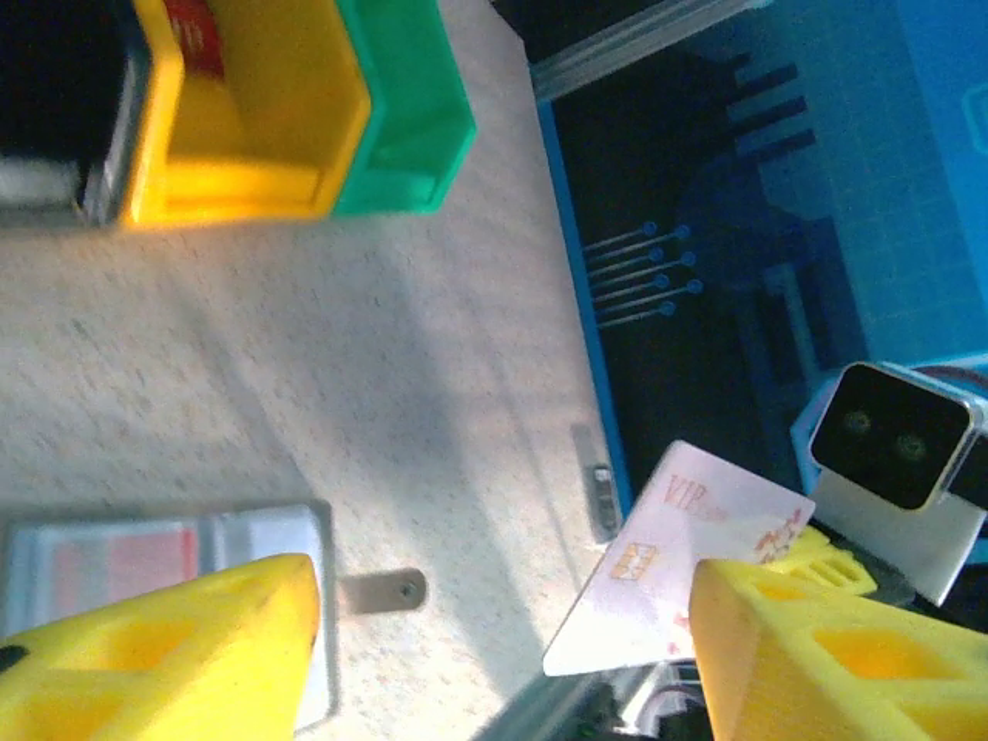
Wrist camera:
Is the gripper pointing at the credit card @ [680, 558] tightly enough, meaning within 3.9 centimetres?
no

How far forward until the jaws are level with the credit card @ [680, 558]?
0.036 metres in the pointing direction.

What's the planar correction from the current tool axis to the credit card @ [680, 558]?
It's 0.041 metres to the right and 0.028 metres down.

